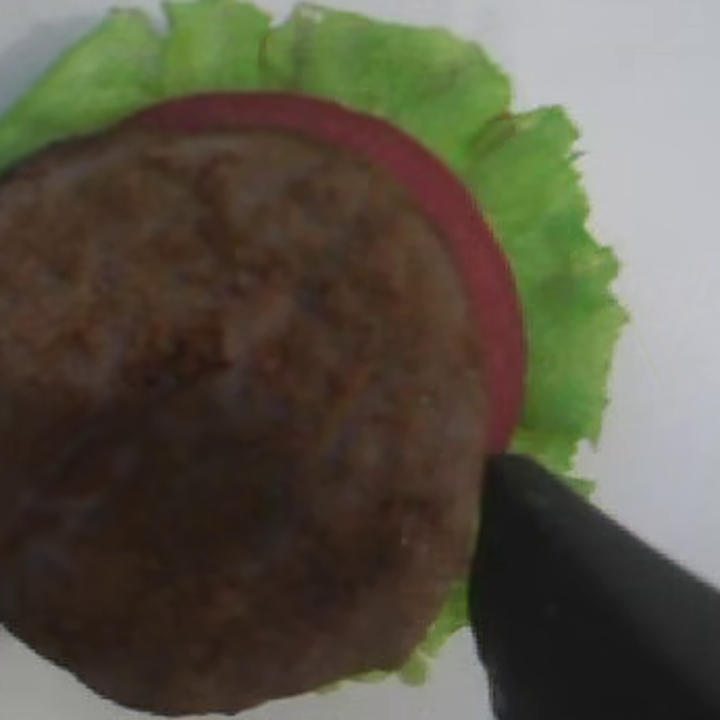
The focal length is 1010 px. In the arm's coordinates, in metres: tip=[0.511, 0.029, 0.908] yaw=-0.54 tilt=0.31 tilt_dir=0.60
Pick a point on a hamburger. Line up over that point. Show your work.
Hamburger: pixel (238, 394)
Going straight down, the gripper lands at: (210, 472)
Gap right in the image ≈ 0.004 m
Gap up in the image ≈ 0.011 m
Image right, in the arm's axes = (cos(yaw), sin(yaw)) = (cos(-0.54), sin(-0.54)) = (0.858, -0.514)
Image up, in the arm's axes = (-sin(yaw), cos(yaw)) = (0.514, 0.858)
Move = gap right × image right + gap up × image up = 0.004 × (0.858, -0.514) + 0.011 × (0.514, 0.858) = (0.009, 0.007) m
Goal = tip + move = (0.511, 0.029) + (0.009, 0.007) = (0.520, 0.036) m
Length of the move = √(0.009² + 0.007²) = 0.011 m
Lined up to begin with (within 0.02 m)? 0.011 < 0.02, so yes
